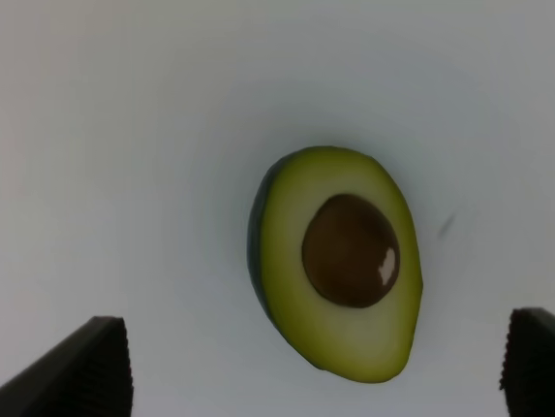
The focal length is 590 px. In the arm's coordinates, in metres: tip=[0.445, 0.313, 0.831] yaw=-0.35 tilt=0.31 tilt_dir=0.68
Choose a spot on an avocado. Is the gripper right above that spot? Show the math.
Avocado: pixel (337, 262)
Going straight down, the gripper lands at: (278, 250)
Gap right in the picture ~ 0.020 m
Gap up in the picture ~ -0.005 m
Picture right, in the arm's axes = (cos(yaw), sin(yaw)) = (cos(-0.35), sin(-0.35)) = (0.939, -0.343)
Picture up, in the arm's axes = (-sin(yaw), cos(yaw)) = (0.343, 0.939)
Move = gap right * picture right + gap up * picture up = 0.020 * (0.939, -0.343) + (-0.005) * (0.343, 0.939) = (0.017, -0.012) m
Goal = tip + move = (0.445, 0.313) + (0.017, -0.012) = (0.462, 0.301) m
Distance to move = sqrt(0.017**2 + (-0.012)**2) = 0.021 m
Lined up (within 0.02 m)? 0.021 >= 0.02, so no
